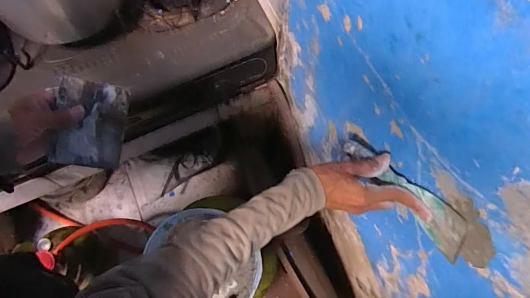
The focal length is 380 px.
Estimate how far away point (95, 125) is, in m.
0.526
